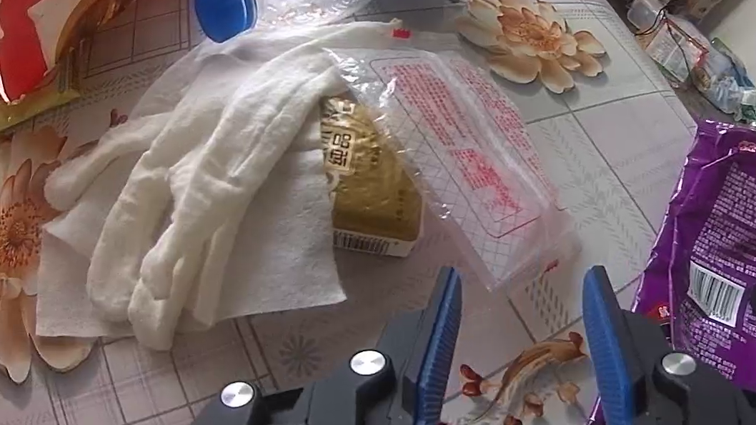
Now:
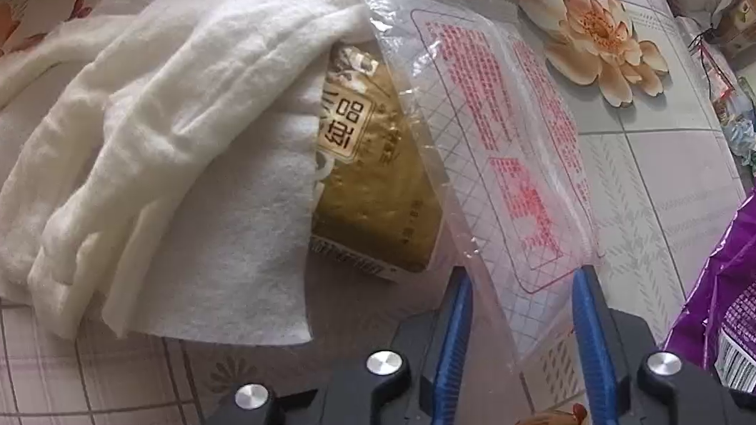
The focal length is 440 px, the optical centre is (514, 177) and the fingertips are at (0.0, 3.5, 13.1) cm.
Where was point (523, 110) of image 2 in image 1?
[471, 113]
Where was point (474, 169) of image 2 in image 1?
[436, 159]
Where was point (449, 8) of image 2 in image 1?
[398, 52]
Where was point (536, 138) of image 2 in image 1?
[486, 131]
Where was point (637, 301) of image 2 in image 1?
[610, 244]
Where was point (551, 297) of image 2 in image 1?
[516, 239]
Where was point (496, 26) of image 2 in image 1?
[439, 55]
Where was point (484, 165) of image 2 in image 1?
[444, 156]
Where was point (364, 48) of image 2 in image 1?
[342, 97]
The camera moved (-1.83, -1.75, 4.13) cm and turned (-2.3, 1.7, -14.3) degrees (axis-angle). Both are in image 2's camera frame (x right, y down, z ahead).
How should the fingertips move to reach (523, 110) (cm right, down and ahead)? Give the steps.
Same point in image 1: (471, 113)
Lens distortion: small
Without the rotation = (471, 113) rotated by (2.3, -1.7, 14.3) degrees = (477, 84)
Disparity in x = 477 - 523 = -46 px
Pixels from centre = 477 - 514 = -37 px
Depth = (focal length × move right - pixels from centre × move ahead) / disparity = (440 × (-1.83) - (-37) × 4.13) / (-46) = (-805.2 - (-152.81)) / (-46) = -652.39 / (-46) = 14.2 cm
Right of the camera = (x - centre x) × depth / focal length = (523 - 514) × 14.2 / 440 = 0.3 cm
Down from the camera = (y - centre y) × depth / focal length = (110 - 177) × 14.2 / 440 = -2.2 cm
Offset = (right, down, depth) - fingertips = (0.3, -2.2, 14.2) - (0.0, 3.5, 13.1) = (0.3, -5.7, 1.1) cm
Between the fingers? no
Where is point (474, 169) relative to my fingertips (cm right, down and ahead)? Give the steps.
Same point in image 1: (436, 159)
Lens distortion: small
Without the rotation = (436, 159) rotated by (2.3, -1.7, 14.3) degrees = (431, 121)
Disparity in y = 121 - 169 = -48 px
Pixels from centre = 121 - 177 = -56 px
Depth = (focal length × move down - pixels from centre × move ahead) / disparity = (440 × (-1.75) - (-56) × 4.13) / (-48) = (-770 - (-231.28)) / (-48) = -538.72 / (-48) = 11.2 cm
Right of the camera = (x - centre x) × depth / focal length = (474 - 514) × 11.2 / 440 = -1.0 cm
Down from the camera = (y - centre y) × depth / focal length = (169 - 177) × 11.2 / 440 = -0.2 cm
Offset = (right, down, depth) - fingertips = (-1.0, -0.2, 11.2) - (0.0, 3.5, 13.1) = (-1.0, -3.7, -1.9) cm
Between the fingers? no
